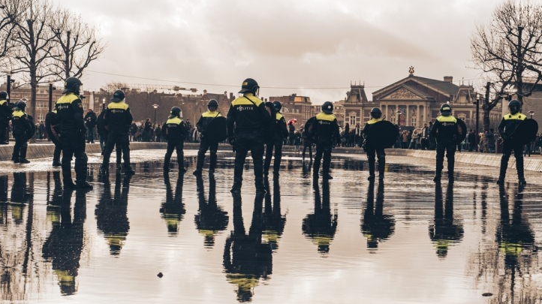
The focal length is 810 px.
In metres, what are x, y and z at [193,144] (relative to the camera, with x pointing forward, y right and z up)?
(48.07, -4.59, 0.44)

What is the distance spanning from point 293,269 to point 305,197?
20.1 feet

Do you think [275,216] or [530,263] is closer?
[530,263]

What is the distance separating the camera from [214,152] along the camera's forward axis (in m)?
17.2

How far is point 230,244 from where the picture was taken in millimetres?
6797

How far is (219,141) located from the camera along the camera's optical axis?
17.2m

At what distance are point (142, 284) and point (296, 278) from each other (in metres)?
1.00

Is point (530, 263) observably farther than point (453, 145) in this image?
No

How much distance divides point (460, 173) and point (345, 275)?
14.9 m

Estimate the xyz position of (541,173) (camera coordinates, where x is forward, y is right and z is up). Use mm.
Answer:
(20696, 6892, -535)

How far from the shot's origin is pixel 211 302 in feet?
15.2

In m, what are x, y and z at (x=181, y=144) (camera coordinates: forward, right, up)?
(18.27, -2.02, 0.17)

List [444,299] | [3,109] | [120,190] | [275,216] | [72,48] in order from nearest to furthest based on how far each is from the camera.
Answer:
[444,299], [275,216], [120,190], [3,109], [72,48]

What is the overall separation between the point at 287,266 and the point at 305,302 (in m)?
1.14

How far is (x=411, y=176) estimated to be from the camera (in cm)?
1840

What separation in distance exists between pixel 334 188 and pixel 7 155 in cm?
1211

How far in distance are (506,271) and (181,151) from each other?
13.0m

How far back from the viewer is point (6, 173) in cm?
1613

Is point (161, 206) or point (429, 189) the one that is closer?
point (161, 206)

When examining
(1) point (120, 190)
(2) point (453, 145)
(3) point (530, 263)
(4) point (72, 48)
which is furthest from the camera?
(4) point (72, 48)

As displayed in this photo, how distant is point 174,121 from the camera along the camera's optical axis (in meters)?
17.9

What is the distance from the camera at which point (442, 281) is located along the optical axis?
5295mm

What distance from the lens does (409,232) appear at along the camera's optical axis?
785 cm
